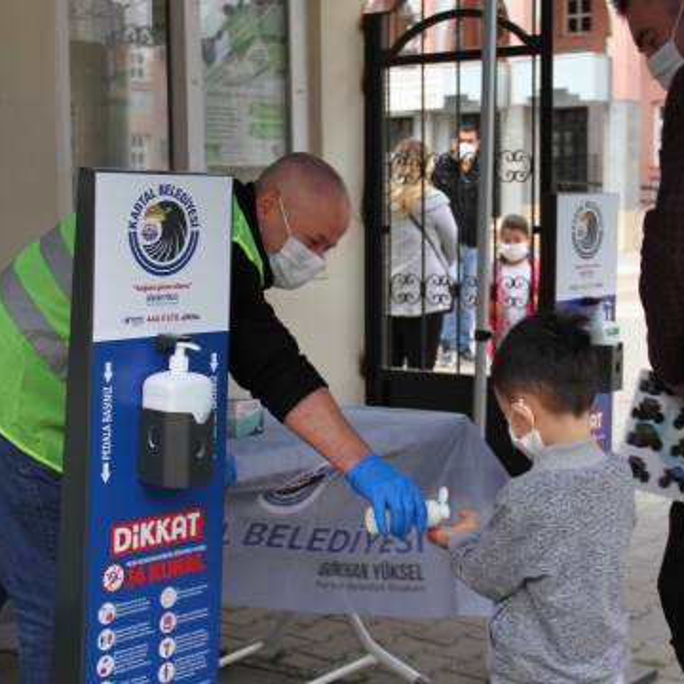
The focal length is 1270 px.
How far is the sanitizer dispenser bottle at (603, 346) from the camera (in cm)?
416.8
